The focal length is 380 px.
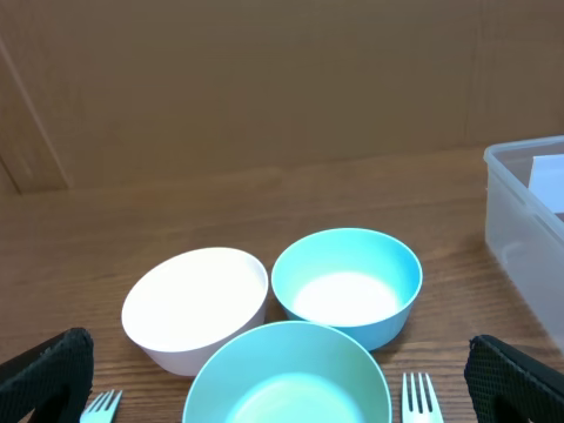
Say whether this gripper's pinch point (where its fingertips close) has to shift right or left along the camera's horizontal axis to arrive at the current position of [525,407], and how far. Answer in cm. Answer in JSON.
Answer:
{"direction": "right", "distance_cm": 4.8}

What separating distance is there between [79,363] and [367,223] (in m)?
0.388

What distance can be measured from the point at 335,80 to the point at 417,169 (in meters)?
0.173

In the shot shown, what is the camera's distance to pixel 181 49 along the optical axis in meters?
0.532

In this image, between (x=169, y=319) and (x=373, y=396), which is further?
(x=169, y=319)

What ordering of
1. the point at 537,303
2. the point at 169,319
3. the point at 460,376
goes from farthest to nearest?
the point at 169,319, the point at 537,303, the point at 460,376

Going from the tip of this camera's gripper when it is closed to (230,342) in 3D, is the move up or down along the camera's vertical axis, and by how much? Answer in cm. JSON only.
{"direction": "down", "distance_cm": 5.4}

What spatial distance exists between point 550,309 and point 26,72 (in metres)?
0.698

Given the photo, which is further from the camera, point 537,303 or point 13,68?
point 13,68

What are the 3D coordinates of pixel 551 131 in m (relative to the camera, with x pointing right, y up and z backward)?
(0.406, 0.121, -0.568)

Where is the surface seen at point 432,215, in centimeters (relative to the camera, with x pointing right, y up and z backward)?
(17.5, -0.5, -44.2)

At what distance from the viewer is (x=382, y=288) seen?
349mm

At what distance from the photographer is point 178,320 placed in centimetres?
35.0

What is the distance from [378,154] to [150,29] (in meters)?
0.376

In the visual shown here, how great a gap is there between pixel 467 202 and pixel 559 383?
1.394ft

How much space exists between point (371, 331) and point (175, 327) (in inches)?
6.89

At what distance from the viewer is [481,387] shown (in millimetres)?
89

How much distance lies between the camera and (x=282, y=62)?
0.535 metres

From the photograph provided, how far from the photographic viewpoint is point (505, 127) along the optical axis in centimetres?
56.8

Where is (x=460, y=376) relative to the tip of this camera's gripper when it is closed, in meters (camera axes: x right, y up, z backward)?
(0.125, -0.082, -0.169)

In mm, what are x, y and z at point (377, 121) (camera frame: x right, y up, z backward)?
(143, 135, -571)

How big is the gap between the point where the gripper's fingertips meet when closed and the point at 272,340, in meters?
0.181

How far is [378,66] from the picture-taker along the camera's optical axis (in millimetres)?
531

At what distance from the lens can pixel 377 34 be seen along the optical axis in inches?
20.10

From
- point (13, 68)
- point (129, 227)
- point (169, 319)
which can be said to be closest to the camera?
point (169, 319)

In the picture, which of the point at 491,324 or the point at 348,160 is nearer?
the point at 491,324

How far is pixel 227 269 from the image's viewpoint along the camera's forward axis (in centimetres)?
36.7
